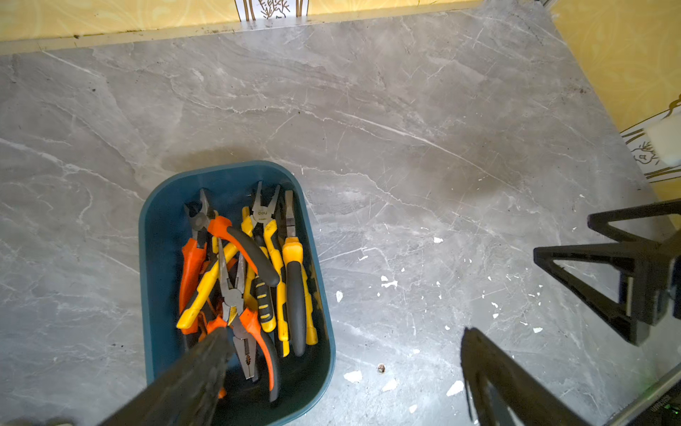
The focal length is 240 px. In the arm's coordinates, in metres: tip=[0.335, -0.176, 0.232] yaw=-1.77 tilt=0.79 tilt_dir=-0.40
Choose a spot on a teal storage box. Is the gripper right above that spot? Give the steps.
Teal storage box: pixel (230, 181)
Where the gripper would land: (310, 304)
Gap right in the picture ~ -0.102 m
Gap up in the picture ~ 0.132 m
Picture right, in the arm's axes = (cos(yaw), sin(yaw)) = (cos(-1.77), sin(-1.77)) = (-0.198, -0.980)
Picture up, in the arm's axes = (-sin(yaw), cos(yaw)) = (0.980, -0.198)
Move = gap right * picture right + gap up * picture up = -0.102 * (-0.198, -0.980) + 0.132 * (0.980, -0.198) = (0.150, 0.074) m
Goal = tip + move = (0.335, -0.176) + (0.150, 0.074) = (0.485, -0.102) m
Length of the move = sqrt(0.150**2 + 0.074**2) = 0.167 m
Lined up (within 0.02 m)? 0.167 >= 0.02, so no
